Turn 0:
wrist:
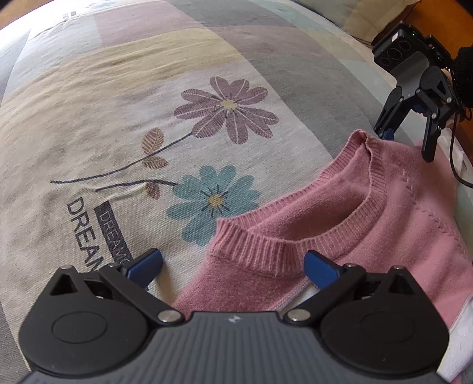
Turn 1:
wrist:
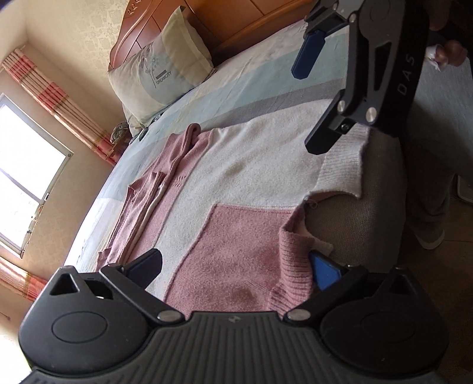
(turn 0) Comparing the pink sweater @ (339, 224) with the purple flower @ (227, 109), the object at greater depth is the purple flower.
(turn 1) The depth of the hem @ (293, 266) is 0.136 meters.
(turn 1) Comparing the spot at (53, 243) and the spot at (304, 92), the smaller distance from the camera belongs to the spot at (304, 92).
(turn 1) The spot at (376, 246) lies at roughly 0.130 meters from the camera.
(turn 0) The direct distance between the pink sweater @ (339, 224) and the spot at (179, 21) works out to 0.401 meters.
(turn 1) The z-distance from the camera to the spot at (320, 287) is 0.117 meters.
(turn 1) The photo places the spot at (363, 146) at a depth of 0.165 meters.
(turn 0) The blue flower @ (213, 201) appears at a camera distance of 0.170 meters.
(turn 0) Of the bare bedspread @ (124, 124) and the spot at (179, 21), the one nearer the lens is the bare bedspread @ (124, 124).
